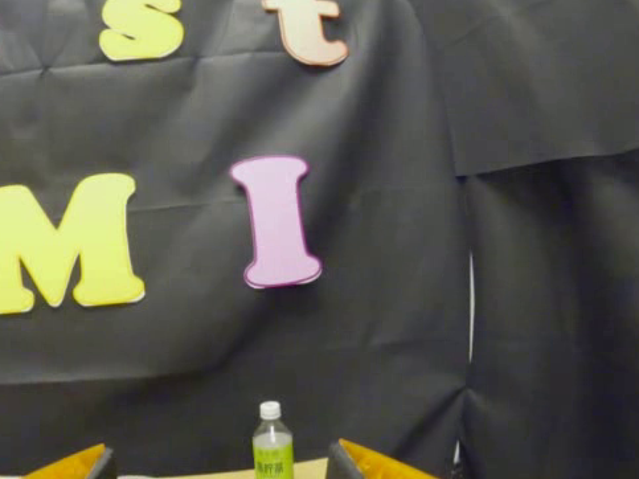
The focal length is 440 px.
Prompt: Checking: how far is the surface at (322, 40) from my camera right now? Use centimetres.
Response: Roughly 100.0 centimetres.

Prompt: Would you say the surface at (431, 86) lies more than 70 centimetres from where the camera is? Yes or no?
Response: Yes.

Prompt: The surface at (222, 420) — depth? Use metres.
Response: Somewhere near 0.825 metres.

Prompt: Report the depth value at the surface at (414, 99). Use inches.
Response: Depth: 40.5 inches.

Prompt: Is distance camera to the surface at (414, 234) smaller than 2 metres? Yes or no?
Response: Yes.

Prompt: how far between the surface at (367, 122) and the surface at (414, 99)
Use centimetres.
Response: Approximately 16.2 centimetres.

